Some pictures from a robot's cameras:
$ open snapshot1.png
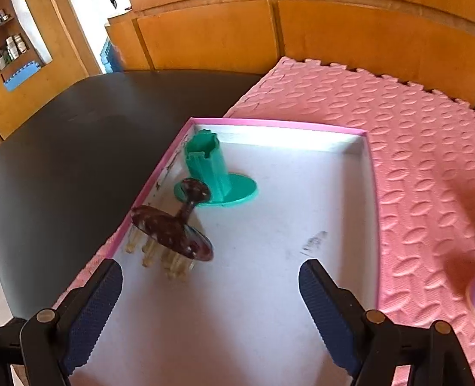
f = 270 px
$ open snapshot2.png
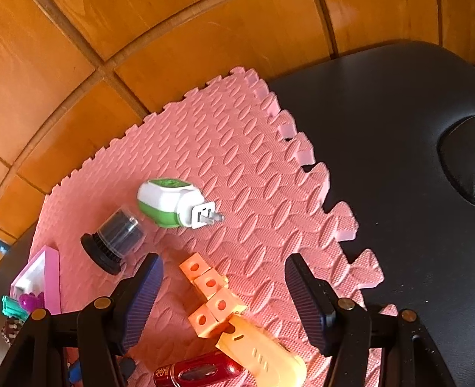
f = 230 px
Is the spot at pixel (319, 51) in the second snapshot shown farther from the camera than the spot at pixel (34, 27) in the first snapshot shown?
no
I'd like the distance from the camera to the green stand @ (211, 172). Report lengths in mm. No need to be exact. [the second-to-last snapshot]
201 millimeters
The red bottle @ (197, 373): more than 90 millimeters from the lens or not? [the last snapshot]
yes
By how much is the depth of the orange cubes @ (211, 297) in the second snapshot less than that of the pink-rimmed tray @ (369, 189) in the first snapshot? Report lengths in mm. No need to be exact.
40 millimeters
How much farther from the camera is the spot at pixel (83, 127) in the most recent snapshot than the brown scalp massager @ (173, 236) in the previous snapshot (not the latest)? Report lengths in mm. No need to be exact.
220 millimeters
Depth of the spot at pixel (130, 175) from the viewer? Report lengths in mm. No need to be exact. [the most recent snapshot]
321 millimeters
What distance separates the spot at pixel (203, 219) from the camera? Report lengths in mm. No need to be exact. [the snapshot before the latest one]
223 millimeters
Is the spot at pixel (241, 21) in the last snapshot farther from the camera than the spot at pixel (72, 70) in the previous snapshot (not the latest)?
no
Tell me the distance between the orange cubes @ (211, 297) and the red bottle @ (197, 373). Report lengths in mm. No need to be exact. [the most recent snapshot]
60 millimeters
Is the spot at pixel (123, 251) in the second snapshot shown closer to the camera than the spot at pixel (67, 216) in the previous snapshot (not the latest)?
yes
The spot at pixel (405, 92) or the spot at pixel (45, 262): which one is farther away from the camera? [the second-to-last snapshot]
the spot at pixel (405, 92)
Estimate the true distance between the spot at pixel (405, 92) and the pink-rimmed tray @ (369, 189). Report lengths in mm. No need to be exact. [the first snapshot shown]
238 millimeters
